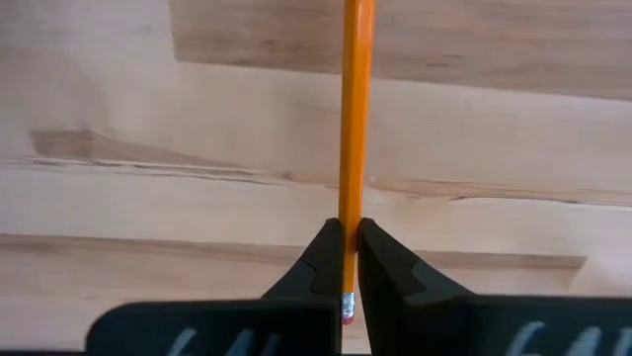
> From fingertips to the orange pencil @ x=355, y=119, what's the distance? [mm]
The gap is 40 millimetres.
